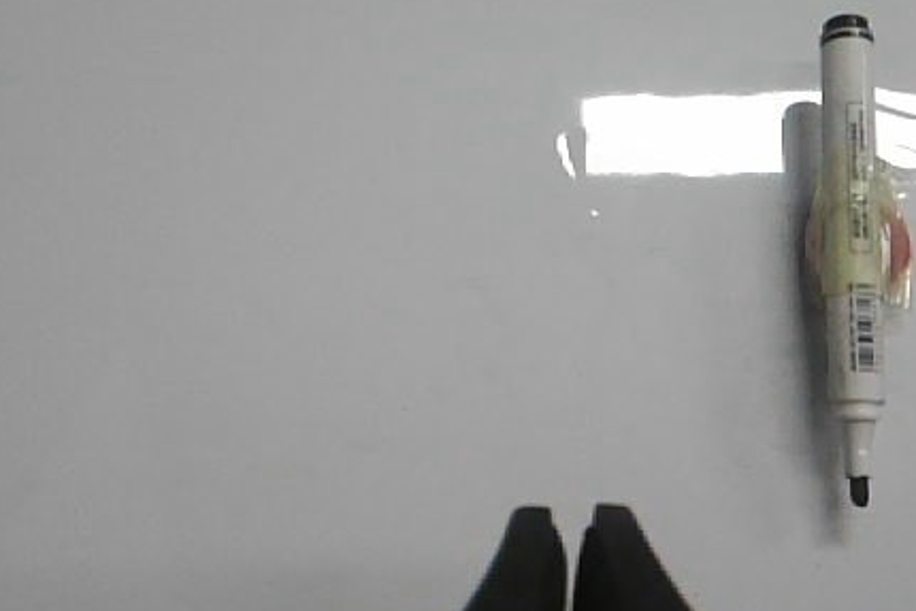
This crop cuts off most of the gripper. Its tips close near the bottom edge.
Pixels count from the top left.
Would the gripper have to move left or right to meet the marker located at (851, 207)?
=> right
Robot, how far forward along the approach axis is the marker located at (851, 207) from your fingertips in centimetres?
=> about 18.2 cm
